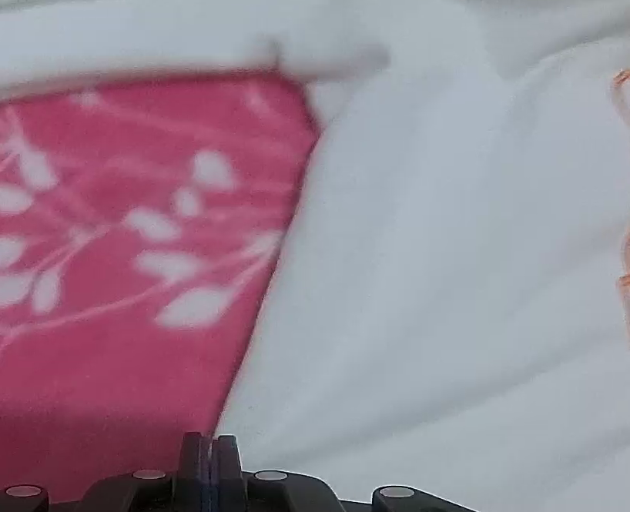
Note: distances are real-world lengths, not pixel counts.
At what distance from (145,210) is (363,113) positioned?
9.3cm

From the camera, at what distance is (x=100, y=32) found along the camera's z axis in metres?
0.204

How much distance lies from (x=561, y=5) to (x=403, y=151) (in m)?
0.164

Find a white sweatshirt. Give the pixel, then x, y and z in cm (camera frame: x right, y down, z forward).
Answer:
[475,286], at (6.3, 1.1, 22.0)

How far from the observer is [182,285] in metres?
0.179

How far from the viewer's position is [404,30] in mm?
248

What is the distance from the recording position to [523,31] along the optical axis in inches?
10.98

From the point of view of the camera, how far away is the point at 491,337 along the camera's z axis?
0.216 m

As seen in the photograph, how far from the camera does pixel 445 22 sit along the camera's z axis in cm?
26.0

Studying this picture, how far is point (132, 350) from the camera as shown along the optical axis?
16.5cm

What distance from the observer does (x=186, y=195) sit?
191mm

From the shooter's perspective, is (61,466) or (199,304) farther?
(199,304)

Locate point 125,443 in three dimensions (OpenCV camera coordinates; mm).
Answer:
(-54, 54, 154)

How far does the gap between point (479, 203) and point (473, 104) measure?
0.158 feet

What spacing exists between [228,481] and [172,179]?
0.117 metres

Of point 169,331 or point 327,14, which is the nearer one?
point 169,331

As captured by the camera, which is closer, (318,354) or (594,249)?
(318,354)

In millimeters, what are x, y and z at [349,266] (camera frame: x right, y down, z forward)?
(12, 3, 195)
